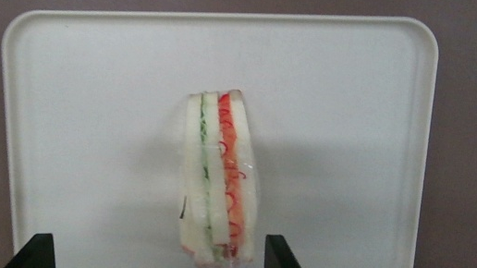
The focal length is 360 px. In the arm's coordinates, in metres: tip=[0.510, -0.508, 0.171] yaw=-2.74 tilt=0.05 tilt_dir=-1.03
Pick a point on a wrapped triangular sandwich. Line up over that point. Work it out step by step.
Wrapped triangular sandwich: at (219, 180)
Going straight down, the gripper lands at: (176, 160)
Gap right in the image ~ 0.035 m
Gap up in the image ~ -0.001 m
Image right, in the arm's axes = (cos(yaw), sin(yaw)) = (cos(-2.74), sin(-2.74)) = (-0.920, -0.391)
Image up, in the arm's axes = (-sin(yaw), cos(yaw)) = (0.391, -0.920)
Move = gap right * image right + gap up * image up = 0.035 * (-0.920, -0.391) + (-0.001) * (0.391, -0.920) = (-0.033, -0.013) m
Goal = tip + move = (0.510, -0.508) + (-0.033, -0.013) = (0.477, -0.521) m
Length of the move = sqrt((-0.033)**2 + (-0.013)**2) = 0.035 m
Lined up to begin with (within 0.02 m)? 0.035 >= 0.02, so no
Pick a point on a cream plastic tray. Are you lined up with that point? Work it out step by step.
Cream plastic tray: at (76, 129)
Going straight down, the gripper lands at: (176, 160)
Gap right in the image ~ -0.091 m
Gap up in the image ~ 0.029 m
Image right, in the arm's axes = (cos(yaw), sin(yaw)) = (cos(-2.74), sin(-2.74)) = (-0.920, -0.391)
Image up, in the arm's axes = (-sin(yaw), cos(yaw)) = (0.391, -0.920)
Move = gap right * image right + gap up * image up = -0.091 * (-0.920, -0.391) + 0.029 * (0.391, -0.920) = (0.095, 0.009) m
Goal = tip + move = (0.510, -0.508) + (0.095, 0.009) = (0.605, -0.499) m
Length of the move = sqrt(0.095**2 + 0.009**2) = 0.095 m
Lined up (within 0.02 m)? 0.095 >= 0.02, so no
